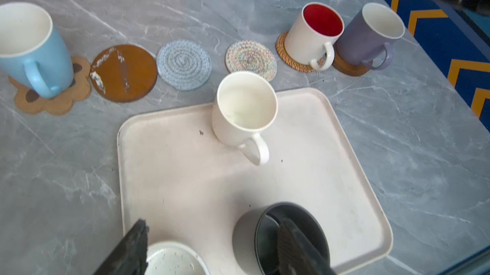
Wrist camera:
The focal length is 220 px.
gripper opening for the bare brown wooden disc - 0.108m
tray visible - Yes
bare white woven round position in the image - x=250, y=59
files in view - No
depth at the lavender mug - 0.425m
